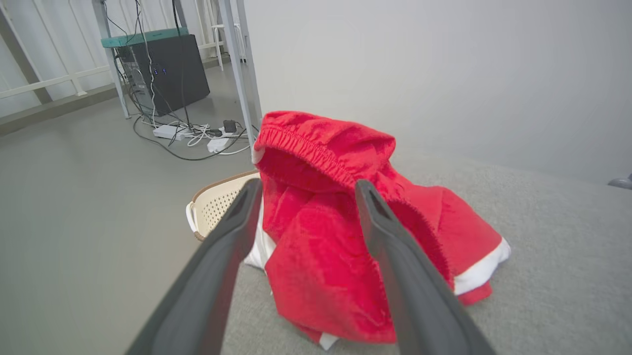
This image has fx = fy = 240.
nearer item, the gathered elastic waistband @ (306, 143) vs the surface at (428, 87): gathered elastic waistband @ (306, 143)
